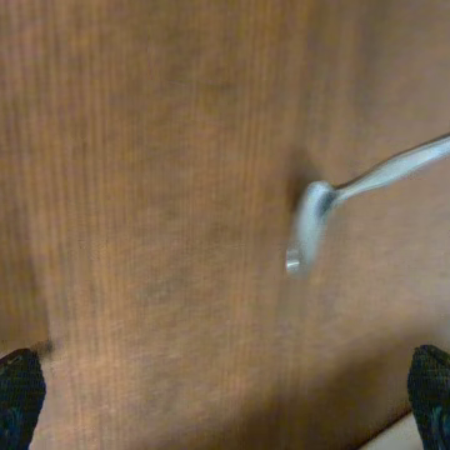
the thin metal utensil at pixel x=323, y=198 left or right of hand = right
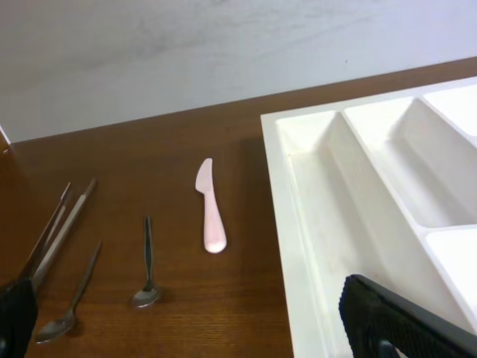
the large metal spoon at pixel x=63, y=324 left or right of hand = left
